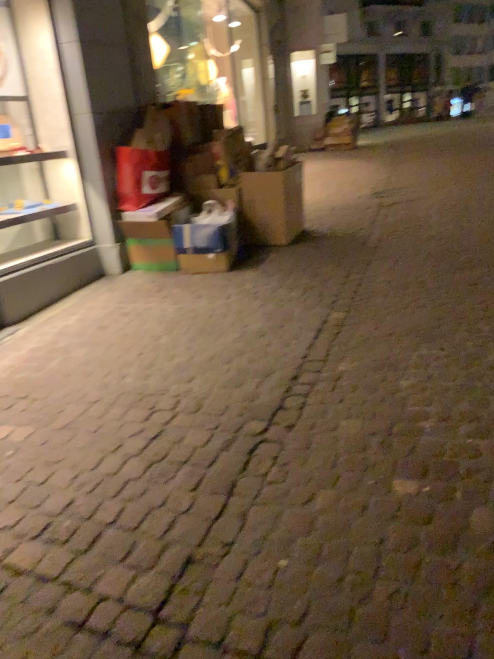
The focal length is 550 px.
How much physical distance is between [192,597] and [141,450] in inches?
30.0

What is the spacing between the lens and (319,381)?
256 cm

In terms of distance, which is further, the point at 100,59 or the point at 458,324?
the point at 100,59

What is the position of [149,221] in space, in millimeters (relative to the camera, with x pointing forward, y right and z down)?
(4273, -752, -785)

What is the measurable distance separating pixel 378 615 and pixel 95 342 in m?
2.31

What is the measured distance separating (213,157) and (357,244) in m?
1.43

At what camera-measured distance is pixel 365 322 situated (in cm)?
309

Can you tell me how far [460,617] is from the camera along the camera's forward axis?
4.39 ft

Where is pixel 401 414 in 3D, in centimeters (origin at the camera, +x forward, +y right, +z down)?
(219, 62, 37)

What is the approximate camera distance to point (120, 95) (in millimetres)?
4664

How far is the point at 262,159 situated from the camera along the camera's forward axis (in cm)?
482

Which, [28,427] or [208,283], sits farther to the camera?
[208,283]

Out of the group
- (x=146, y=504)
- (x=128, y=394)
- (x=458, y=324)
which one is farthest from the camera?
(x=458, y=324)

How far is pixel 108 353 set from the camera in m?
3.10

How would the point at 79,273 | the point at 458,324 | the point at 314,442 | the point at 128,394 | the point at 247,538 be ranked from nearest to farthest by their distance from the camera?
the point at 247,538 < the point at 314,442 < the point at 128,394 < the point at 458,324 < the point at 79,273

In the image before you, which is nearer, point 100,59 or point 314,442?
point 314,442

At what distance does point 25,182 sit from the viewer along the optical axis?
4109 millimetres

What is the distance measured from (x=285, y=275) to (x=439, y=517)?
2.61 metres

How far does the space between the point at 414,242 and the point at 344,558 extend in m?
3.18

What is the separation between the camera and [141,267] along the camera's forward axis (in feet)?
14.5

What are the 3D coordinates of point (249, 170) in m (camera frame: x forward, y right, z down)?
(4.75, 0.03, -1.32)

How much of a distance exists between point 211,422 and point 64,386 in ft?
2.91

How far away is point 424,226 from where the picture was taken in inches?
180
